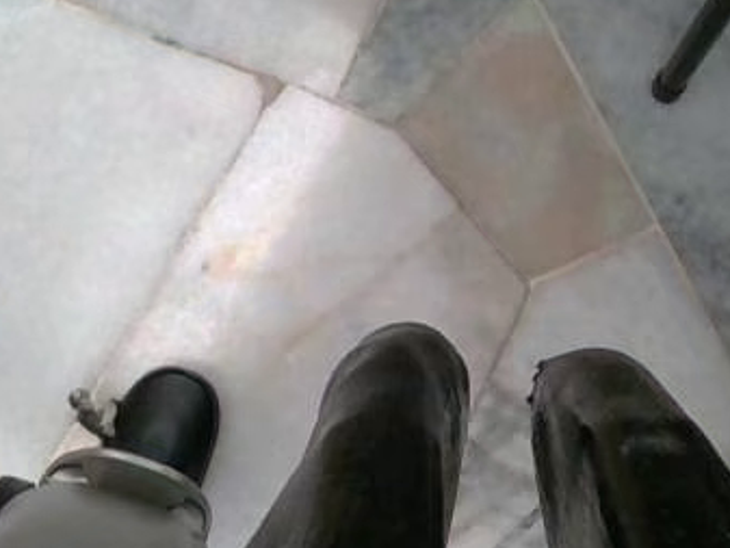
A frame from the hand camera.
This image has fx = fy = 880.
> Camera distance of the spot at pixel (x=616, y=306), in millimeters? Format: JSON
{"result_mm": 689}
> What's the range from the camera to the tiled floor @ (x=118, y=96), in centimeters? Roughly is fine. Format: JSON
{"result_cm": 66}
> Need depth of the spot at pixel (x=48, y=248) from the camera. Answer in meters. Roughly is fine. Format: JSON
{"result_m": 0.65}
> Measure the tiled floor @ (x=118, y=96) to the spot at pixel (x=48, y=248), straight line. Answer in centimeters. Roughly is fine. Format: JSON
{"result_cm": 12}
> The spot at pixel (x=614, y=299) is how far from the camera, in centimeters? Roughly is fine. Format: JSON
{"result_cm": 69}
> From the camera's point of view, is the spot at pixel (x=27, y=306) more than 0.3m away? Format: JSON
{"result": true}
